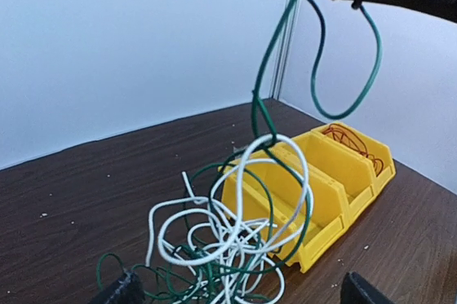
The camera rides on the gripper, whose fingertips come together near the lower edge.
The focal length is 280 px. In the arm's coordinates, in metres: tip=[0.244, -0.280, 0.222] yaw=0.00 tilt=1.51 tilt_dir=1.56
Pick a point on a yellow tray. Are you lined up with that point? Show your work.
Yellow tray: pixel (335, 206)
Spot straight below the gripper: below the picture
Error right in the picture ≈ 0.158 m
Error up in the picture ≈ 0.240 m
Picture right, in the arm's axes = (cos(yaw), sin(yaw)) = (cos(0.00), sin(0.00)) = (1.000, 0.000)
Picture up, in the arm's axes = (-sin(yaw), cos(yaw)) = (0.000, 1.000)
Move = error right * picture right + error up * picture up = 0.158 * (1.000, 0.000) + 0.240 * (0.000, 1.000) = (0.158, 0.240) m
Goal = tip + move = (0.244, -0.280) + (0.158, 0.240) = (0.402, -0.040) m
Distance to move = sqrt(0.158^2 + 0.240^2) = 0.287 m
Lined up (within 0.02 m)? 0.287 >= 0.02, so no
